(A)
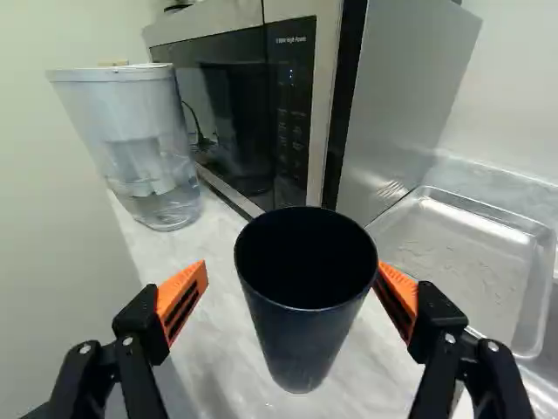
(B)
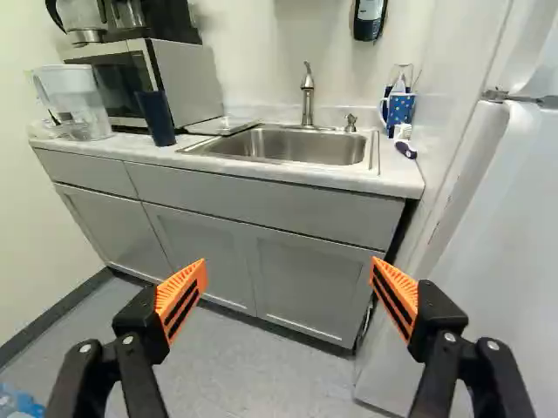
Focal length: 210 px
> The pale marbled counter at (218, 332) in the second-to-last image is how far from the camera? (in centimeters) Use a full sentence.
By my estimate, the pale marbled counter at (218, 332) in the second-to-last image is 25.2 centimeters from the camera.
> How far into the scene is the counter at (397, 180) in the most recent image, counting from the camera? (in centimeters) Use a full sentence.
The camera sees the counter at (397, 180) in the most recent image at a depth of 46.6 centimeters.
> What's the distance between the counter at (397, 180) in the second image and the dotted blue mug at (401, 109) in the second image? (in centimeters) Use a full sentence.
The 3D distance between the counter at (397, 180) in the second image and the dotted blue mug at (401, 109) in the second image comes to 44.6 centimeters.
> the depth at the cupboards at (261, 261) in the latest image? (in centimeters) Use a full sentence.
The cupboards at (261, 261) in the latest image appears at a camera distance of 76.5 centimeters.
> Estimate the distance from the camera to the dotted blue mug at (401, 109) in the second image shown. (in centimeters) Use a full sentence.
The z-distance from the camera to the dotted blue mug at (401, 109) in the second image shown is 74.3 centimeters.
